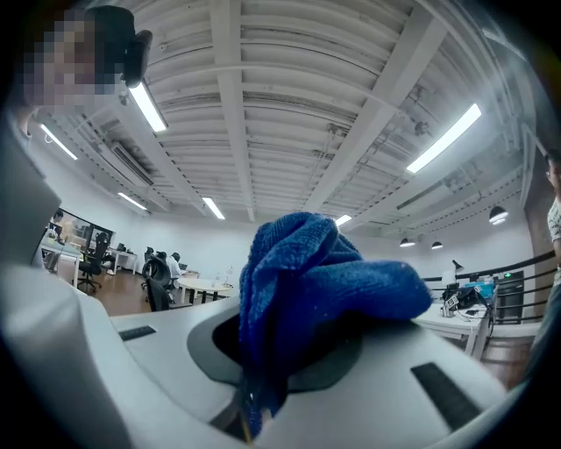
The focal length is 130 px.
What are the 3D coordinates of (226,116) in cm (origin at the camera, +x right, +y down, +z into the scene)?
(-60.9, -123.1, 122.1)

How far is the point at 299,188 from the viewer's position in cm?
288.1

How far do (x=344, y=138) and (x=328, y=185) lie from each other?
2.728 feet

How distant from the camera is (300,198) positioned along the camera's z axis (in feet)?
10.728

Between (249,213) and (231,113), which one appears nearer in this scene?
(231,113)

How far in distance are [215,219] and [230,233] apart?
67.7 centimetres

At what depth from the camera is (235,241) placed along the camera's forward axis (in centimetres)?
374.9

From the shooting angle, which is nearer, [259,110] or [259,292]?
[259,292]

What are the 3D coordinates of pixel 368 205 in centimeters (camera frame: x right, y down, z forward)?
(244.4, -47.9, 322.4)

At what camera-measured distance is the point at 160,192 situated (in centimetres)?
325.0

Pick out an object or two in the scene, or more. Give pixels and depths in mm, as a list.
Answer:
- blue cloth [316, 290]: 66 mm

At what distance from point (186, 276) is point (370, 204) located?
4.954 meters

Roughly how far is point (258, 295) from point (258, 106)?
74.71 inches

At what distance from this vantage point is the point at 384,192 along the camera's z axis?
8.403 feet

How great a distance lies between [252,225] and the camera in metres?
3.991

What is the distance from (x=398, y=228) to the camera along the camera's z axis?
3.367m

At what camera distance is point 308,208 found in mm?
3284

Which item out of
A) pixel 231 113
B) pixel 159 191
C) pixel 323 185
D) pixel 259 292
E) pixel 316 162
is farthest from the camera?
pixel 159 191
